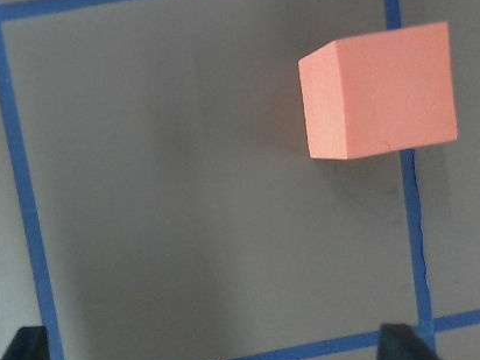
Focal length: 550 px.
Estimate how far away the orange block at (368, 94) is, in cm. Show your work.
True size ≈ 8.1 cm
Opposite edges: (304, 105), (451, 81)
Size in pixels = √((451 - 304)² + (105 - 81)²) = 149 px
Distance = focal length × true size / size in pixels = 550 × 8.1 / 149 = 29.9 cm
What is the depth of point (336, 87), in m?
0.28
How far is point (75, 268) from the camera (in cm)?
33.9
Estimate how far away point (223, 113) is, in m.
0.34
